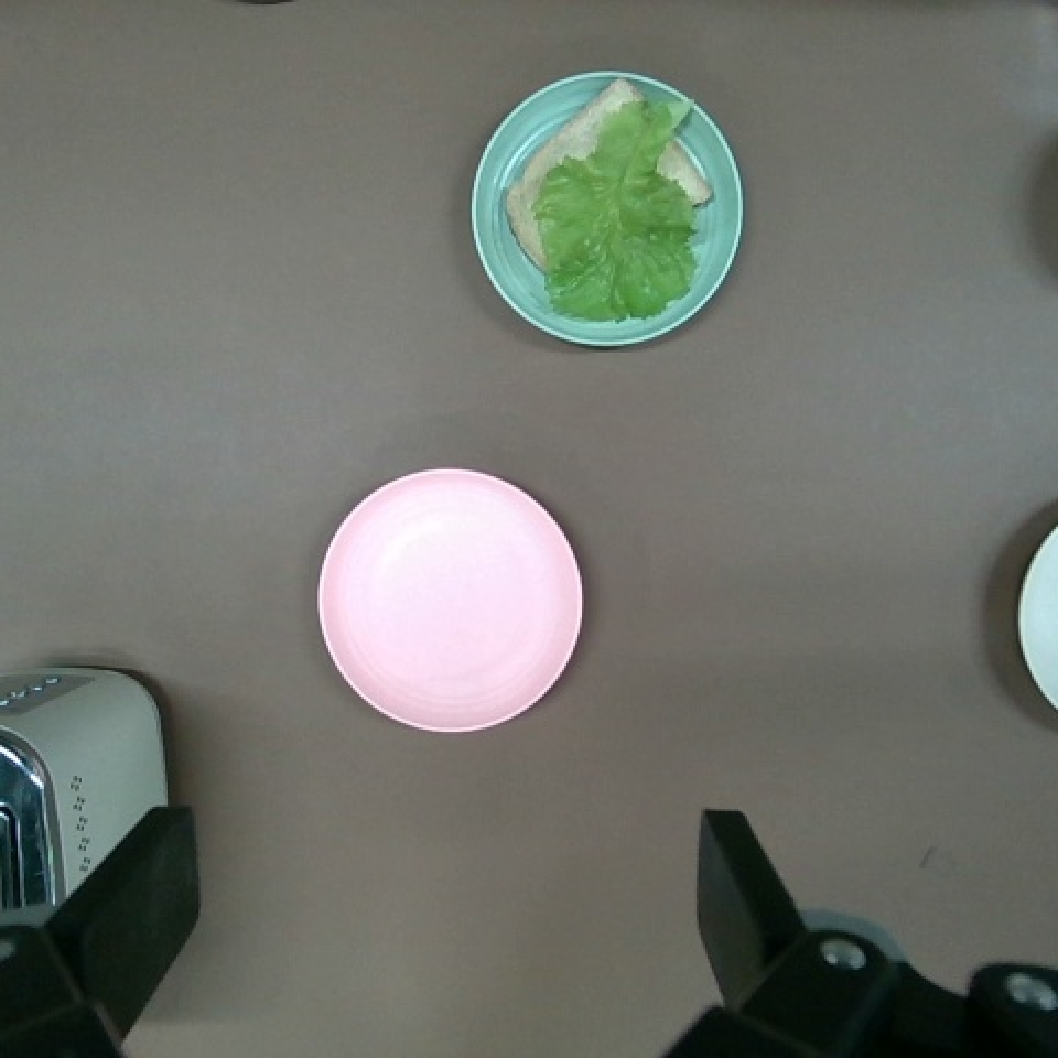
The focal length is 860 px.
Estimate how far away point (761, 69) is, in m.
0.637
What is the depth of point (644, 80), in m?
0.618
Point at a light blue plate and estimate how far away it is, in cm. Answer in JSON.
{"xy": [545, 111], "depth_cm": 62.6}
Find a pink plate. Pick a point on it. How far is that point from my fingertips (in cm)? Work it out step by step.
Where the fingertips would meet: at (447, 861), depth ≈ 16.4 cm
Pink plate: at (452, 585), depth ≈ 65.8 cm
Ahead = object depth - fingertip depth = 65.8 - 16.4 = 49.4 cm
Right of the fingertips ≈ -2.6 cm
Down from the fingertips ≈ -2.7 cm
Straight-line distance = √(ahead² + right² + down²) = √(49.4² + (-2.6)² + (-2.7)²) = 49.5 cm
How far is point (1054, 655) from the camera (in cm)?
64.7
